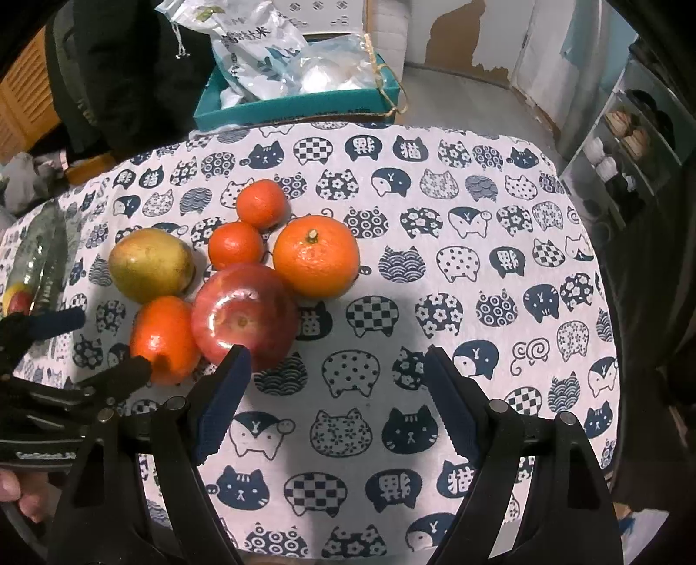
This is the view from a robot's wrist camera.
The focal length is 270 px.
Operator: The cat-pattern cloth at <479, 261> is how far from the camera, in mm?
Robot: Estimated at 217 millimetres.
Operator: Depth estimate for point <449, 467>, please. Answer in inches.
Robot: 5.7 inches, roughly.
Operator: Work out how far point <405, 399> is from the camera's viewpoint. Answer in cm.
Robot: Around 17.6 centimetres.
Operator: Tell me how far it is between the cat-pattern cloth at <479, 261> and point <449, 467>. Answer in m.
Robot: Best guess: 0.174 metres.
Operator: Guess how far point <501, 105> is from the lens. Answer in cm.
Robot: About 98.5 centimetres.
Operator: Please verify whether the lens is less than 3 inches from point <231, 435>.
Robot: no
